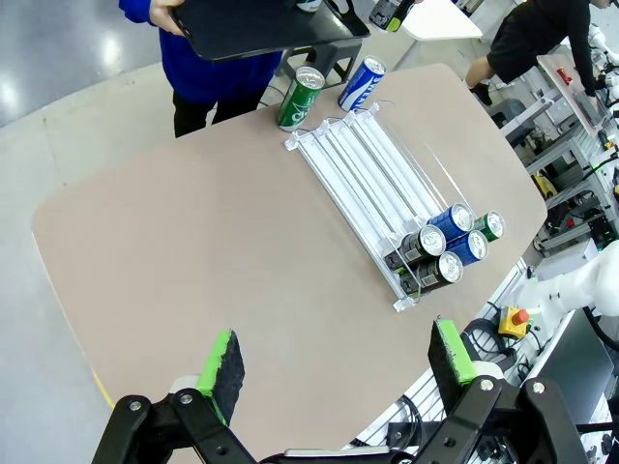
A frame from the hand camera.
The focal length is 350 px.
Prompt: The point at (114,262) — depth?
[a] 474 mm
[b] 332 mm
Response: a

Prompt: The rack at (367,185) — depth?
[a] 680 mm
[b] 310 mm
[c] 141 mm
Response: a

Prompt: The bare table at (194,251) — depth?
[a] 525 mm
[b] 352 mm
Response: a

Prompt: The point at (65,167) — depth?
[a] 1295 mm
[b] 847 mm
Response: a

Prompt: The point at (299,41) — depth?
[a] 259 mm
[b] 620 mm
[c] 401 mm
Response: b

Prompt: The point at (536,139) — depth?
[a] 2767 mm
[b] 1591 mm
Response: a

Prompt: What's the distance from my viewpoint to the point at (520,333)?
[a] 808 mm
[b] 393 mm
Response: a

